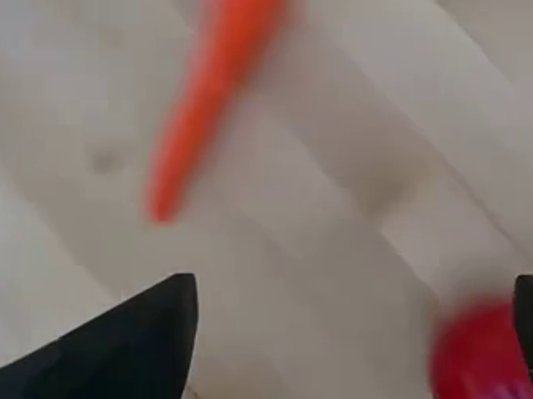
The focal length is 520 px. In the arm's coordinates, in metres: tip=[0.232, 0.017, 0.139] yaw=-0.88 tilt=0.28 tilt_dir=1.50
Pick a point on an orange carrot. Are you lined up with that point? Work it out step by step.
Orange carrot: pixel (213, 73)
Going straight down, the gripper lands at: (397, 201)
Error right in the picture ≈ -0.087 m
Error up in the picture ≈ 0.059 m
Picture right, in the arm's axes = (cos(yaw), sin(yaw)) = (cos(-0.88), sin(-0.88)) = (0.637, -0.771)
Picture up, in the arm's axes = (-sin(yaw), cos(yaw)) = (0.771, 0.637)
Move = error right × picture right + error up × picture up = -0.087 × (0.637, -0.771) + 0.059 × (0.771, 0.637) = (-0.010, 0.105) m
Target = tip + move = (0.232, 0.017) + (-0.010, 0.105) = (0.222, 0.122) m
Distance to move = √((-0.010)² + 0.105²) = 0.105 m
Lined up (within 0.02 m)? 0.105 ≥ 0.02, so no
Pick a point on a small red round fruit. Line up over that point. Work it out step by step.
Small red round fruit: pixel (490, 385)
Going straight down, the gripper lands at: (397, 201)
Error right in the picture ≈ 0.041 m
Error up in the picture ≈ -0.068 m
Picture right, in the arm's axes = (cos(yaw), sin(yaw)) = (cos(-0.88), sin(-0.88)) = (0.637, -0.771)
Picture up, in the arm's axes = (-sin(yaw), cos(yaw)) = (0.771, 0.637)
Move = error right × picture right + error up × picture up = 0.041 × (0.637, -0.771) + (-0.068) × (0.771, 0.637) = (-0.026, -0.075) m
Target = tip + move = (0.232, 0.017) + (-0.026, -0.075) = (0.206, -0.058) m
Distance to move = √((-0.026)² + (-0.075)²) = 0.079 m
Already lined up (within 0.02 m)? 0.079 ≥ 0.02, so no
